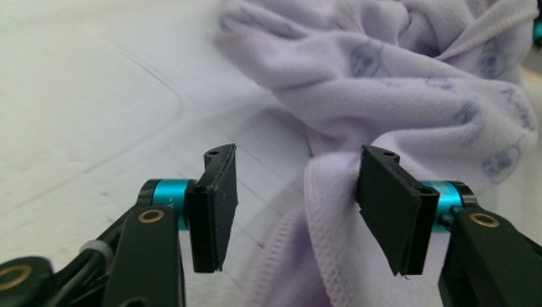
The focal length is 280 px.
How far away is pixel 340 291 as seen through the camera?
9.0 centimetres

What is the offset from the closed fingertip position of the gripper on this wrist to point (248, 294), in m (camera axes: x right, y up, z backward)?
(-0.019, -0.051, -0.002)

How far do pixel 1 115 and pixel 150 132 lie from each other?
0.081 m

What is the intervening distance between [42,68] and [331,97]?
0.196 m

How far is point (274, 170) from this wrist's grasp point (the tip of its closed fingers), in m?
0.050

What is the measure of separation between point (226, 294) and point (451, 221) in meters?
0.087

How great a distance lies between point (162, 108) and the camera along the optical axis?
0.598 ft

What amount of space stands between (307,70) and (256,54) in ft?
0.092

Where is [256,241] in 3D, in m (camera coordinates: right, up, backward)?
(-0.007, -0.041, -0.131)

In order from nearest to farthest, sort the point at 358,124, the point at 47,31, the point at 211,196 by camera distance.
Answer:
the point at 211,196, the point at 358,124, the point at 47,31

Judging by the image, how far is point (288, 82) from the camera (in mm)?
145

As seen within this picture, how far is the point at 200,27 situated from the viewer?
0.269 meters

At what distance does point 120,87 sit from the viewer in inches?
7.45

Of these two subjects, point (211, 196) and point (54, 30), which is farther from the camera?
point (54, 30)

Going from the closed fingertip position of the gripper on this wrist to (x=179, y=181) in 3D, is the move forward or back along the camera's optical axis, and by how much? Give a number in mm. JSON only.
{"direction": "back", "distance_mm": 32}

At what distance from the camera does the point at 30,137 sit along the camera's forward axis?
14.9 cm

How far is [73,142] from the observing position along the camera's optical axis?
0.497ft

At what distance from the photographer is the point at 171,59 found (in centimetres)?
22.3

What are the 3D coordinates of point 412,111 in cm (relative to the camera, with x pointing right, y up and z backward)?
(7.0, 2.1, -13.8)

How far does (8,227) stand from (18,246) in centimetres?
1.1

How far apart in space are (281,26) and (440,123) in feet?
0.332

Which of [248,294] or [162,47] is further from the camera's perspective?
[162,47]

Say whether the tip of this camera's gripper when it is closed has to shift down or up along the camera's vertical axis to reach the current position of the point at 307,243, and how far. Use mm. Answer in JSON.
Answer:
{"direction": "down", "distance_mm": 29}

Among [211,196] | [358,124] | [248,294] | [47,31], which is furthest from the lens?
[47,31]

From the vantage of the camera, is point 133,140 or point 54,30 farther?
point 54,30

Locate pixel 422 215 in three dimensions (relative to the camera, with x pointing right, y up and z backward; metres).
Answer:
(0.038, -0.016, -0.069)

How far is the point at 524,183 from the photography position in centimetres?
19.3
